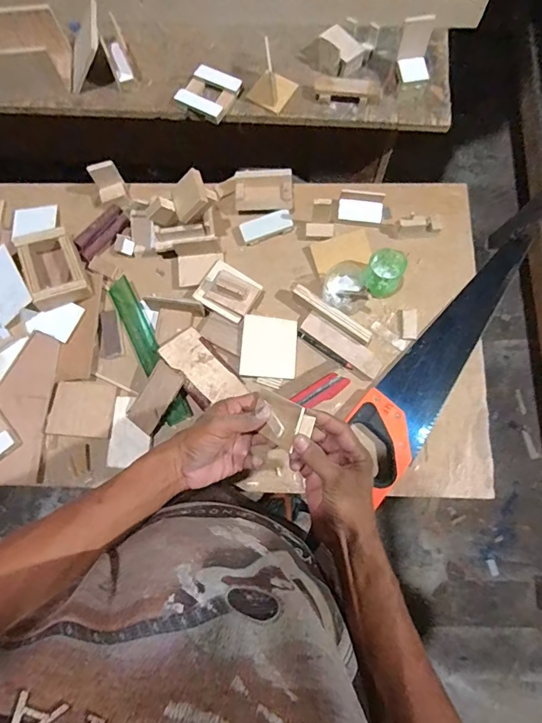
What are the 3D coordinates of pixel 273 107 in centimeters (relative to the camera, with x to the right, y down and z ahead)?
(0.5, -45.7, 75.3)

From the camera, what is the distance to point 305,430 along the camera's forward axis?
444 millimetres

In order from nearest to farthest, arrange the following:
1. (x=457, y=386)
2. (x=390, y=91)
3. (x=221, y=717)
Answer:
(x=221, y=717), (x=457, y=386), (x=390, y=91)

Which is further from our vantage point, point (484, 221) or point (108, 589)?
point (484, 221)

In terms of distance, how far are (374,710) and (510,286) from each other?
1.44 metres

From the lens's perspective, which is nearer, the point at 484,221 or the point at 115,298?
the point at 115,298

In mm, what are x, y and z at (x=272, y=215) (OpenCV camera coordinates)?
(3, -247, 711)

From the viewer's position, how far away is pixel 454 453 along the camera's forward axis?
0.63m

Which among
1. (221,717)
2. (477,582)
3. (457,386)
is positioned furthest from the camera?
(477,582)

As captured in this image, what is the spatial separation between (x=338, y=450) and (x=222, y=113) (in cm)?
62.6

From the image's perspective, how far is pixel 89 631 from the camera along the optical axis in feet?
0.83

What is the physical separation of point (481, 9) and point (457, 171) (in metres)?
0.97

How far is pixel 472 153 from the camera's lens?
5.307 feet

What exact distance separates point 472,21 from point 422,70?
0.17 meters

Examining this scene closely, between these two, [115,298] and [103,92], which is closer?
[115,298]

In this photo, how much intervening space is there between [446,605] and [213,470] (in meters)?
1.16

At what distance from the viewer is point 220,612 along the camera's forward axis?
0.28m

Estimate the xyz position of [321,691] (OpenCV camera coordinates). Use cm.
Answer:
(2.8, 18.3, 23.2)

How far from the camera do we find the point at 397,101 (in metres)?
0.75

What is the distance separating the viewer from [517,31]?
1.40 meters

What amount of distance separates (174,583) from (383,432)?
1.275 ft

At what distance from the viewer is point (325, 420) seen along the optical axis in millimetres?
451

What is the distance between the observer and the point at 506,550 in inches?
49.59
